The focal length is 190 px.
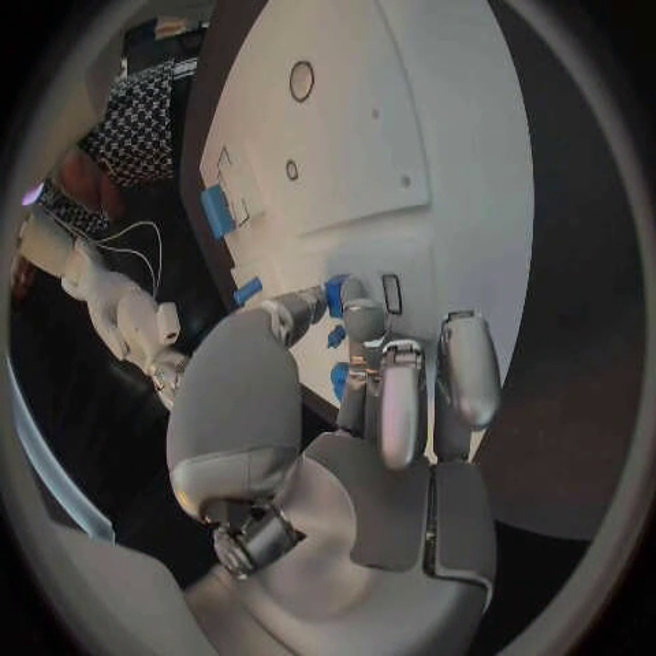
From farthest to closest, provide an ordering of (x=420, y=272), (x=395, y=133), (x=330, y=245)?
(x=330, y=245)
(x=420, y=272)
(x=395, y=133)

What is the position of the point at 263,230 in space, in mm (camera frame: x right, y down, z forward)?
(-74, -86, 186)

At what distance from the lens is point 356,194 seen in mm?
97

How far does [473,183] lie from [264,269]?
21.9 cm

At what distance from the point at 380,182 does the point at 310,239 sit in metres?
0.075

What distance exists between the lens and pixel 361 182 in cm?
9.1

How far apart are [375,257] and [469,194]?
2.50 inches

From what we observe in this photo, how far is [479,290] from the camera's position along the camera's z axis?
0.081 meters

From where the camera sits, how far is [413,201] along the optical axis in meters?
0.079

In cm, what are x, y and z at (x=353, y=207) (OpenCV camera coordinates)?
(1.3, -5.8, 10.2)

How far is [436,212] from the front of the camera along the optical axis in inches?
3.12

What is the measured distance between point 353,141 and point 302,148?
40 millimetres

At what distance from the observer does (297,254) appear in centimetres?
16.7

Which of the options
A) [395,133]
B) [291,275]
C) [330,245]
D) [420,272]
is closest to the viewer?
[395,133]

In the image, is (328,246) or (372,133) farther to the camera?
(328,246)

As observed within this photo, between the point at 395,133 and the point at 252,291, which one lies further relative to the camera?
the point at 252,291

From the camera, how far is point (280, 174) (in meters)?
0.126

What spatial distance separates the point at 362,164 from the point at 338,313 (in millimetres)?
78

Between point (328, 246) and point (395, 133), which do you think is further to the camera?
point (328, 246)

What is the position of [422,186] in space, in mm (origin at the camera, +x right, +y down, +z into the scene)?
(44, -54, 73)

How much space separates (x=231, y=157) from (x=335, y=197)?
4.79 inches

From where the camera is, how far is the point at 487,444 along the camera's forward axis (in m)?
0.121

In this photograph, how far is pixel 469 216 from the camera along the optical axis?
69 millimetres
